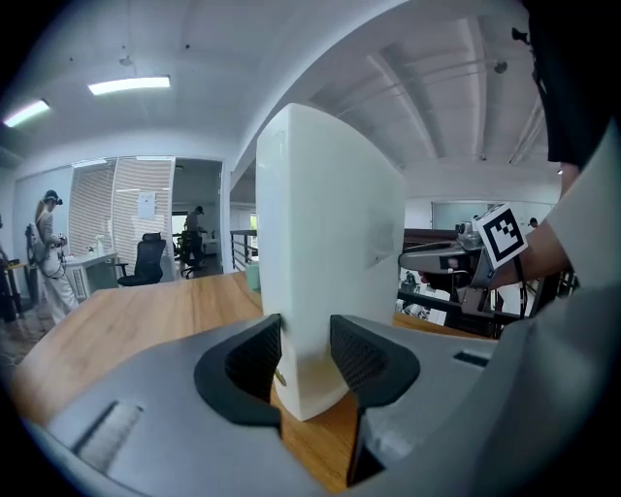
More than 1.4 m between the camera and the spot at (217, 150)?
yes

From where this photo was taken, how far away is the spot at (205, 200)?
4.21 m, roughly.

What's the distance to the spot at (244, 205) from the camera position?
I'd say 5.18 m.

